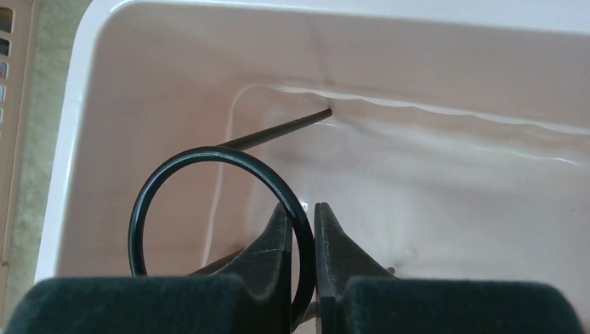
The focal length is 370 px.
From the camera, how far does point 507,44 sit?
0.371 feet

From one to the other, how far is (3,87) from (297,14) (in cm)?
34.0

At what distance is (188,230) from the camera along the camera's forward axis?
0.708 ft

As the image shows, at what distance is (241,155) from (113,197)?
7.3 cm

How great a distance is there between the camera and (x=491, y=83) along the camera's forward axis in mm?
153

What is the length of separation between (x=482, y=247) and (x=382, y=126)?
3.95 inches

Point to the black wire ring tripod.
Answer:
(213, 155)

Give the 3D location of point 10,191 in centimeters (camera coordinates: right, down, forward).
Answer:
(-26.7, 2.3, 35.3)

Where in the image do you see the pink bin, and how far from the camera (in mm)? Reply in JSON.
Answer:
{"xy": [366, 0], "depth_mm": 112}

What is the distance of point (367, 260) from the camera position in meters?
0.088

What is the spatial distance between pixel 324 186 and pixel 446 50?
0.147 metres

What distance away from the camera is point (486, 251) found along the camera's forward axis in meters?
0.226

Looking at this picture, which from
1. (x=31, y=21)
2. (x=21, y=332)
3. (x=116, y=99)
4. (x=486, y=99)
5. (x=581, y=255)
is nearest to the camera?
(x=21, y=332)

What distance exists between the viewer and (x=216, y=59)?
17.9cm

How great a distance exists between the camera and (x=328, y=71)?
0.184 meters

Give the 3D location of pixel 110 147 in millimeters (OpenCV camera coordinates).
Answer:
(-77, -8, 157)

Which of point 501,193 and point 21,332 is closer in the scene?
point 21,332

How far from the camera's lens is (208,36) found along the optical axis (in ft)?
0.520

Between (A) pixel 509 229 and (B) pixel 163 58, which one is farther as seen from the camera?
(A) pixel 509 229
